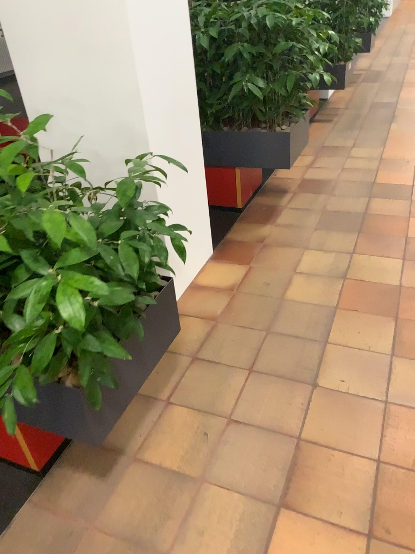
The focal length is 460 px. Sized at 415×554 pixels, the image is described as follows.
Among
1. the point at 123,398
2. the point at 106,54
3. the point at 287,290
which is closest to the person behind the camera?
the point at 123,398

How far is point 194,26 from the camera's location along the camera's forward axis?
2.60 meters

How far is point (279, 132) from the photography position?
2.75 metres

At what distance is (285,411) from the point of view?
5.39 ft

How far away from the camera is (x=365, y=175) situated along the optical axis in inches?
135

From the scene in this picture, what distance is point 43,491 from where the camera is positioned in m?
1.46

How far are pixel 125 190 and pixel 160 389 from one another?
95 centimetres

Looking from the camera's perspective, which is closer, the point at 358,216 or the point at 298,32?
the point at 298,32

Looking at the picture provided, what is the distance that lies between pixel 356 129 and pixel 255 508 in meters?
3.90

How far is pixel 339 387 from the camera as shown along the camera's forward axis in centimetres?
172

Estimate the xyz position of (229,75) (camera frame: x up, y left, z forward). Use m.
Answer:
(1.14, -0.13, 2.67)

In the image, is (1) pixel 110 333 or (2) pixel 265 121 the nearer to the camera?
(1) pixel 110 333

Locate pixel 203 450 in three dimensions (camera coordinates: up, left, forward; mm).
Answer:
(-601, 11, 1539)

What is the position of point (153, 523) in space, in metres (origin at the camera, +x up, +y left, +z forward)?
(-0.74, 0.16, 1.34)

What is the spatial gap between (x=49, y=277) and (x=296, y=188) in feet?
8.56

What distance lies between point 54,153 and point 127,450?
1.15m

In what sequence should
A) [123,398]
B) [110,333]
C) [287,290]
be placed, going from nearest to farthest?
[110,333] < [123,398] < [287,290]

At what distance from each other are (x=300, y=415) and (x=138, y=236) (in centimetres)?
90

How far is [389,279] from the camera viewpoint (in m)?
2.26

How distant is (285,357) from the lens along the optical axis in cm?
188

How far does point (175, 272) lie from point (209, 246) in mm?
459

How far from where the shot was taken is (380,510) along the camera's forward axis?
1318 millimetres

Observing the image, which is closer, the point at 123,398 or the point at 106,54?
the point at 123,398
